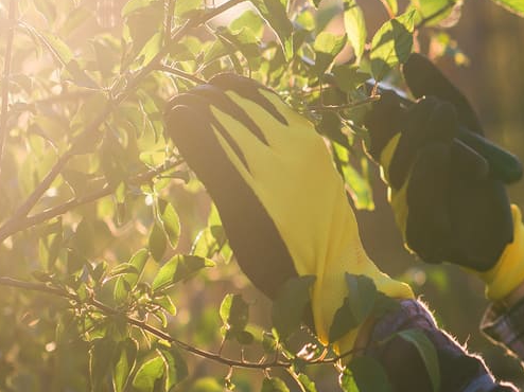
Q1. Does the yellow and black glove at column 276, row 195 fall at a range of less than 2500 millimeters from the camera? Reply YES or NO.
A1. YES

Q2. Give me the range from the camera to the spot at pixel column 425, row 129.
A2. 1155 millimeters

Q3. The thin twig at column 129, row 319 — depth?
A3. 1043 millimeters

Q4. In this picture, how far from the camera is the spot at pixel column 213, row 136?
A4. 1050 millimeters

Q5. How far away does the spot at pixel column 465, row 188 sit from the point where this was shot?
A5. 1215 millimeters

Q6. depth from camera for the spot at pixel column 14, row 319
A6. 1291 millimeters

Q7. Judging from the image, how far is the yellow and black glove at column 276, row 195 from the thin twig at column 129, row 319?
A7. 129 millimeters

